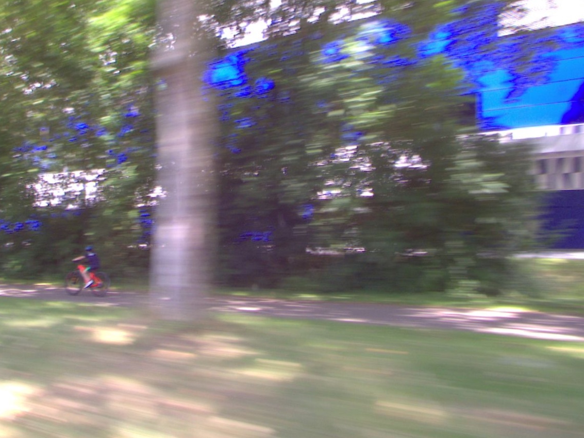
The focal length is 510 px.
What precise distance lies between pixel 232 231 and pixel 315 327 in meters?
8.68

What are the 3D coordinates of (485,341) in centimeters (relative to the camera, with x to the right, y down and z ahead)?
(275, 170, 757)

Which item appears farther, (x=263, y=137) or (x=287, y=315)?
(x=263, y=137)

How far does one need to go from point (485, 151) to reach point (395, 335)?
8.62 metres

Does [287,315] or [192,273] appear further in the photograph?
[287,315]

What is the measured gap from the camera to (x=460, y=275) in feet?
50.3

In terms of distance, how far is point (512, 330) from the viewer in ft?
30.7

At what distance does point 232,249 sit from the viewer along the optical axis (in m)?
17.4

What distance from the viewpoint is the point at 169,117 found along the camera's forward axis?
6.33 m

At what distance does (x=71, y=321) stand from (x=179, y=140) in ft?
11.6

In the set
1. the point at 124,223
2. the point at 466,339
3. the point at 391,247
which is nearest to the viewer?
the point at 466,339

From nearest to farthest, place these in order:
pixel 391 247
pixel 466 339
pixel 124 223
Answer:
pixel 466 339, pixel 391 247, pixel 124 223

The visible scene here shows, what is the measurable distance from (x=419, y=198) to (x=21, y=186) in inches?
602

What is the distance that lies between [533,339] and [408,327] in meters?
2.03

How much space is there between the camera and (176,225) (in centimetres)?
622

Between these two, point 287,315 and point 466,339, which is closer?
point 466,339

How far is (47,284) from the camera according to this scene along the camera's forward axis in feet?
62.5

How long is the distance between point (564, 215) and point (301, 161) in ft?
62.2

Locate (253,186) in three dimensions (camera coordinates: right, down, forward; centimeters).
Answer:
(-112, -91, 1466)

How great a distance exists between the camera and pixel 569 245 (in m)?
27.3

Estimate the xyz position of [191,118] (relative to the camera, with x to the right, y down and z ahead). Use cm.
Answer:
(-126, -121, 626)

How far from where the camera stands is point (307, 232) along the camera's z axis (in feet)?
55.3

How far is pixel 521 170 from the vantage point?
1646 centimetres
